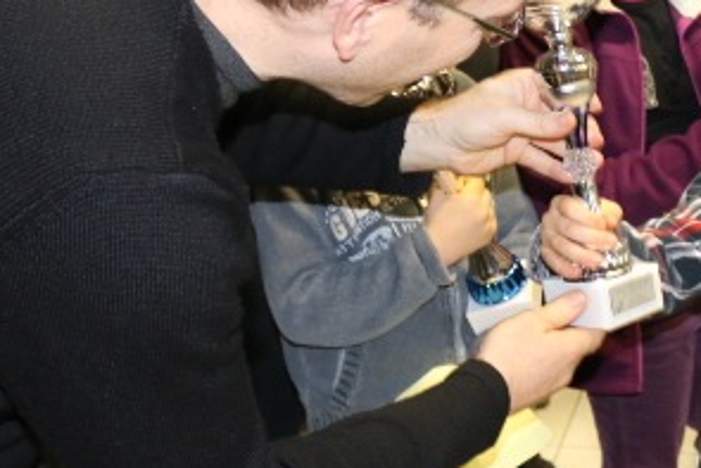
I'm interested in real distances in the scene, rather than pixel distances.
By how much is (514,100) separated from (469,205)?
162 millimetres

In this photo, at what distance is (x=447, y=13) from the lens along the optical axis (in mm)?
1126

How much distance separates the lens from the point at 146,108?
102cm

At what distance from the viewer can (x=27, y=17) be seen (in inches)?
40.7

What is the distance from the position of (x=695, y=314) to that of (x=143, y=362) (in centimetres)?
130

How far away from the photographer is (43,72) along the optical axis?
1.02m

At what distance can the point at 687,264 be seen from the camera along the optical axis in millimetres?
1614

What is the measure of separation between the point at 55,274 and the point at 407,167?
0.66 metres

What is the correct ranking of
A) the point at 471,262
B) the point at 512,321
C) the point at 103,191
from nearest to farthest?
the point at 103,191 → the point at 512,321 → the point at 471,262

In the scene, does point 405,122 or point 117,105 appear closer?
point 117,105

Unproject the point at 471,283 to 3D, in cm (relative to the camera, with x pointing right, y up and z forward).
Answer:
(15, -6, 168)

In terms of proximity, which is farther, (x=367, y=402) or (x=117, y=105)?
(x=367, y=402)

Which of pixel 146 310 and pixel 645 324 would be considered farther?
pixel 645 324

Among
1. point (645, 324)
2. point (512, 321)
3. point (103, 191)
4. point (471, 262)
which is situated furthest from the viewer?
point (645, 324)

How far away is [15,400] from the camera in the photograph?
1.08 meters

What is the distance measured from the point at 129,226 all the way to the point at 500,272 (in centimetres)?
75

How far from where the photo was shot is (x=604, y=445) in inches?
85.6

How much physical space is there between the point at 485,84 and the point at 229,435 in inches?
24.8

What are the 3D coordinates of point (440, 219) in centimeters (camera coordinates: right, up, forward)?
(11, 2, 162)

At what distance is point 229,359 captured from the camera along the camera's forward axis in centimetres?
108

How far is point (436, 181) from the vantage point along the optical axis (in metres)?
1.66

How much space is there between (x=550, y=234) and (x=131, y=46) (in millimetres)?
642

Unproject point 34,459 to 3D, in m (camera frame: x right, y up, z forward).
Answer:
(-0.31, -0.22, 1.37)
